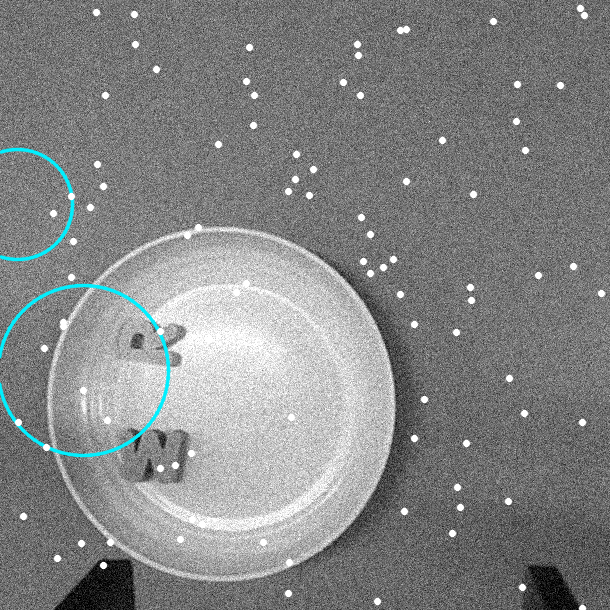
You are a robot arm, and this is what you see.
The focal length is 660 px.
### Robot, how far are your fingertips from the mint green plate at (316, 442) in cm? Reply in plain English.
Distance is 22.4cm.

